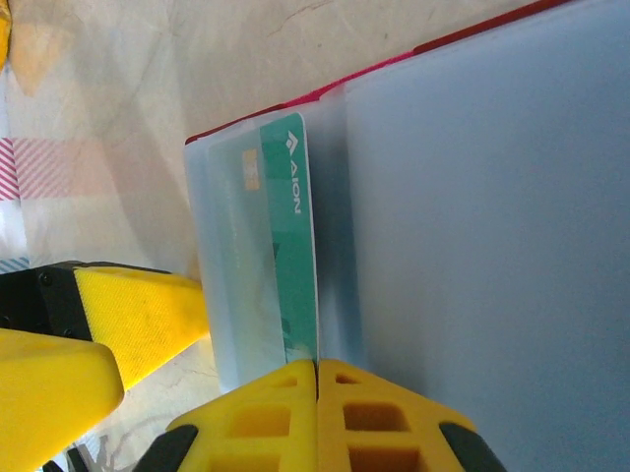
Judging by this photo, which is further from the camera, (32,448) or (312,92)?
(312,92)

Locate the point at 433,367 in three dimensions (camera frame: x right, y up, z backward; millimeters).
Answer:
(26, -27, -81)

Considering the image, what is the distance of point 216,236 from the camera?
12.3 cm

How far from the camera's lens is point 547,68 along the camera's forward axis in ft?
0.206

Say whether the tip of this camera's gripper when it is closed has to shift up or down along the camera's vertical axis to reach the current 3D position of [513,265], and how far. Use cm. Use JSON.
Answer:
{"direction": "up", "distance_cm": 3.0}

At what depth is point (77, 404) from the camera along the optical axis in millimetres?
81

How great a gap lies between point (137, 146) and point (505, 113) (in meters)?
0.183

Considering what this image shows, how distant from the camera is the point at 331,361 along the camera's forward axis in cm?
8.7

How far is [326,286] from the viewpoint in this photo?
0.101m

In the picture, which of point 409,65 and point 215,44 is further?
point 215,44

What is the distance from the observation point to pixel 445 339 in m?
0.077

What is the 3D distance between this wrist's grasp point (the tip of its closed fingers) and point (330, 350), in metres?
0.012

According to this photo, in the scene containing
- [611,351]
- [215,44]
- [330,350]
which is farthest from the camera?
[215,44]

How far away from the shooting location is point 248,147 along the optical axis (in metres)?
0.103

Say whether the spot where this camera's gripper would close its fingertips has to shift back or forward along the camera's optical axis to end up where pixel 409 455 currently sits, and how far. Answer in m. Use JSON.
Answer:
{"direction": "back", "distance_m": 0.034}

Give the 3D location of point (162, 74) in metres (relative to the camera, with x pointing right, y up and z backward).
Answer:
(-0.065, 0.072, -0.169)

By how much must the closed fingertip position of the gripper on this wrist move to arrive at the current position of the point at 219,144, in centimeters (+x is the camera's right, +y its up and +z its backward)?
(-2.9, 6.3, -2.1)

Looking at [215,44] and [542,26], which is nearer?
[542,26]

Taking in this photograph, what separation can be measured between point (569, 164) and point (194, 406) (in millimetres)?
190

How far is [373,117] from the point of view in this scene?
8.3 centimetres

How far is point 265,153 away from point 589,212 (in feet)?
0.225

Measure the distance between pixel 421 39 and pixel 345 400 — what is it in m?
0.075

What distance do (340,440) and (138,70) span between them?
0.191m

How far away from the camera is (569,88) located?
6.1 centimetres

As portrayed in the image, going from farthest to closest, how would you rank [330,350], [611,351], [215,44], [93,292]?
1. [93,292]
2. [215,44]
3. [330,350]
4. [611,351]

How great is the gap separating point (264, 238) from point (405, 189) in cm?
4.1

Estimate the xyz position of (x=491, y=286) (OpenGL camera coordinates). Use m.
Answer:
(0.033, -0.009, -0.071)
